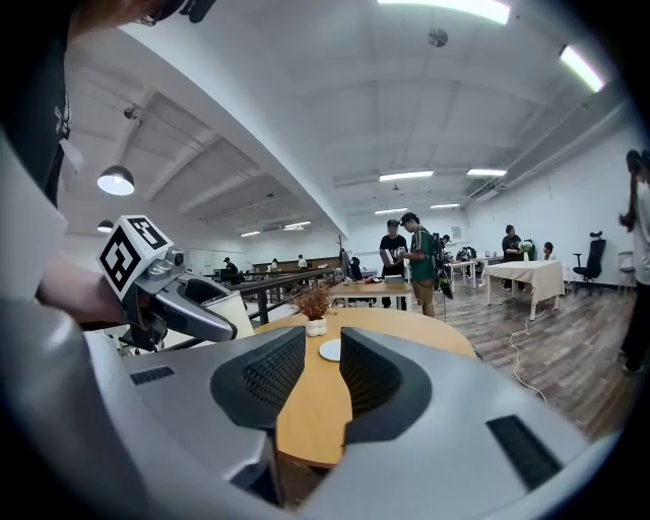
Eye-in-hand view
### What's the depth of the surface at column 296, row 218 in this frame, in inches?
244.1 in

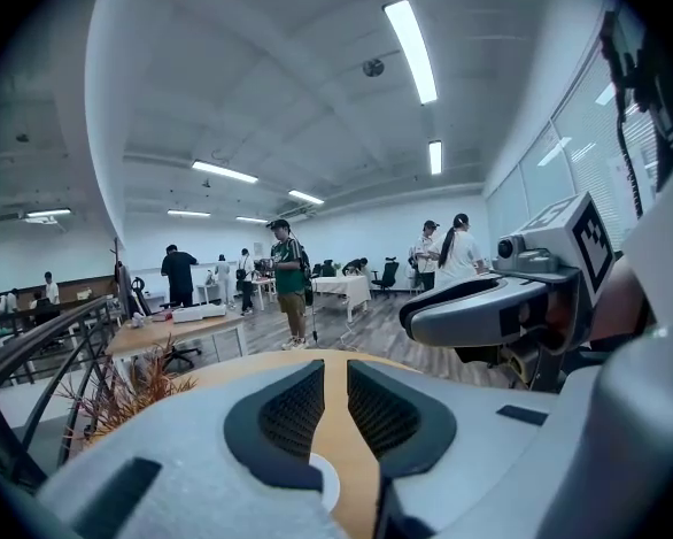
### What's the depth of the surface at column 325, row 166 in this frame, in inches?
159.4 in

